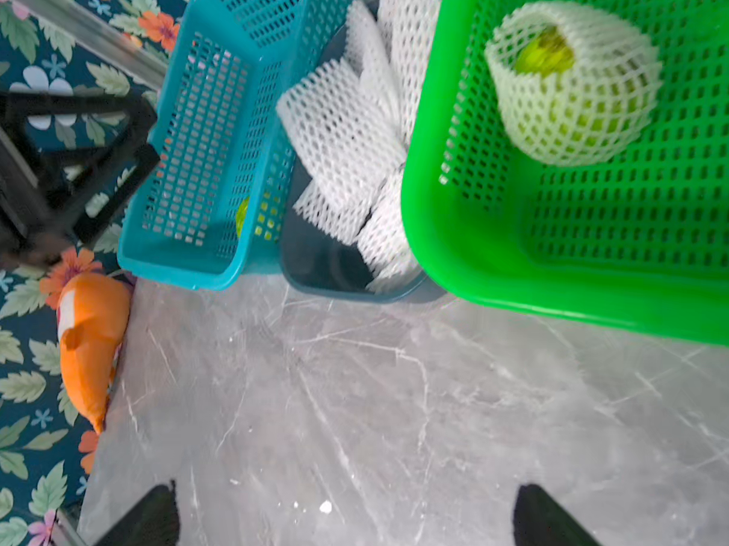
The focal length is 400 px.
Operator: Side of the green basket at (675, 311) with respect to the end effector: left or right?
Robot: Right.
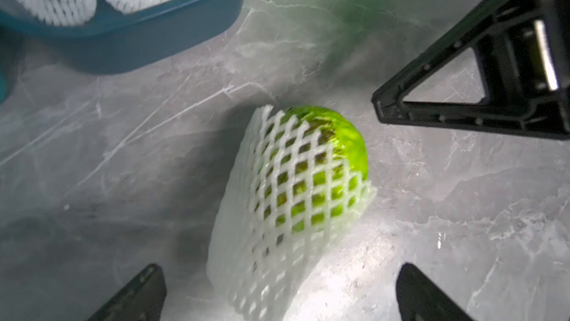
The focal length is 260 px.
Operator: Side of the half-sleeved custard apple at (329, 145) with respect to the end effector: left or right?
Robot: Right.
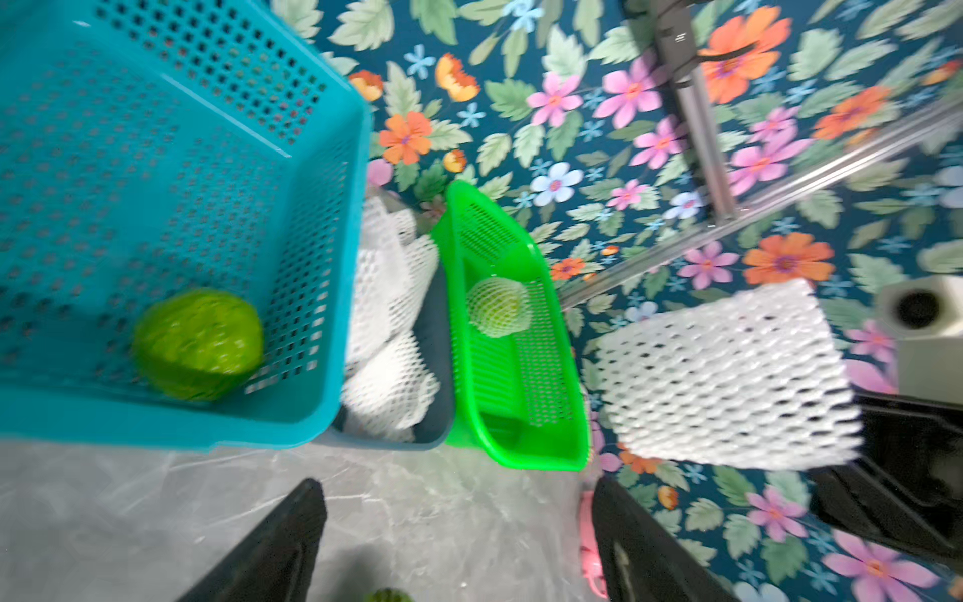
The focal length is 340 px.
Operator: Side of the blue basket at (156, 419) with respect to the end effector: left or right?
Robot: Left.
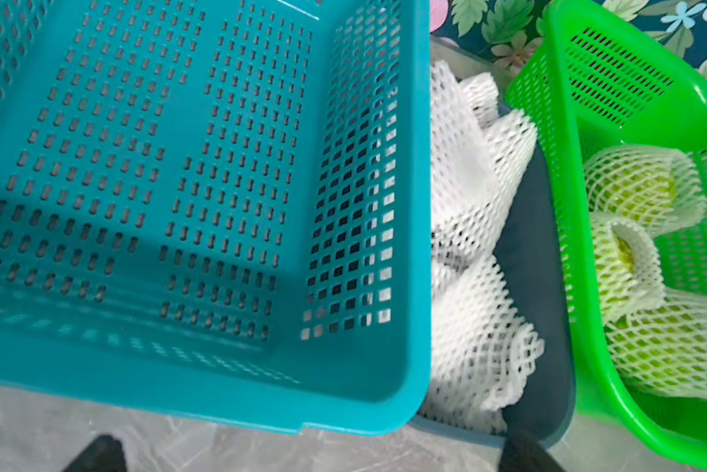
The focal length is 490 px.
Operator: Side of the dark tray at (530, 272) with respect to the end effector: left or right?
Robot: Right.
